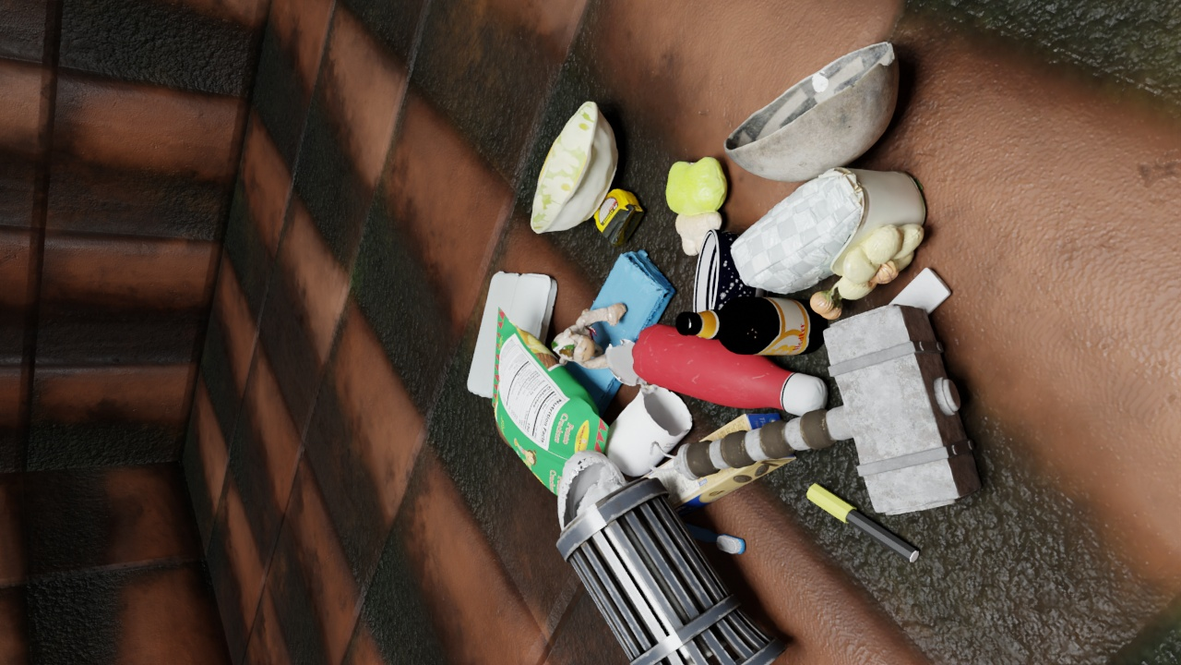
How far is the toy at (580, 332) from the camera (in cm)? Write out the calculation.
Edge pixels: (560, 362), (625, 305)
Real size ≈ 10.9 cm
Apparent size = √((625 − 560)² + (362 − 305)²) = 86 px
Focal length ≈ 850 px
Depth = focal length × real size ÷ apparent size = 850 × 10.9 ÷ 86 = 107.7 cm
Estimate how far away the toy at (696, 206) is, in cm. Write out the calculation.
Edge pixels: (696, 160), (696, 255)
Real size ≈ 11.2 cm
Apparent size = 255 − 160 = 95 px
Depth = focal length × real size ÷ apparent size = 850 × 11.2 ÷ 95 = 100.2 cm
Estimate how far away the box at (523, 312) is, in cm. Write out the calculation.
Edge pixels: (520, 273), (491, 397)
Real size ≈ 20.0 cm
Apparent size = √((520 − 491)² + (397 − 273)²) = 127 px
Depth = focal length × real size ÷ apparent size = 850 × 20.0 ÷ 127 = 133.9 cm
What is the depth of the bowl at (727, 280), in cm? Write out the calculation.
Edge pixels: (717, 230), (717, 309)
Real size ≈ 8.8 cm
Apparent size = 309 − 230 = 79 px
Depth = focal length × real size ÷ apparent size = 850 × 8.8 ÷ 79 = 94.7 cm
